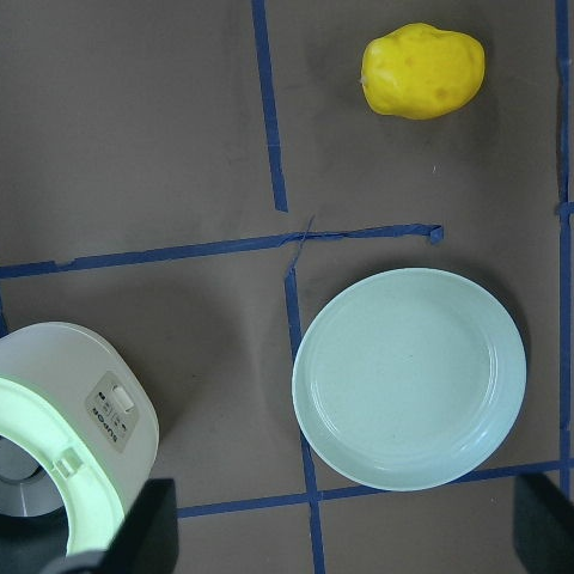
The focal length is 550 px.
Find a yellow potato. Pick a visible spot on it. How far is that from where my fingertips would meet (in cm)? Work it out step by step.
Where the fingertips would meet: at (342, 491), depth ≈ 16.0 cm
Yellow potato: at (422, 71), depth ≈ 38.7 cm
Ahead = object depth − fingertip depth = 38.7 − 16.0 = 22.7 cm
Right of the fingertips ≈ 7.2 cm
Down from the fingertips ≈ -20.9 cm
Distance = √(ahead² + right² + down²) = √(22.7² + 7.2² + (-20.9)²) = 31.7 cm
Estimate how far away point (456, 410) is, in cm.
49.2
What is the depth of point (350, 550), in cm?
52.6
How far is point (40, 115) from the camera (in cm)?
43.1
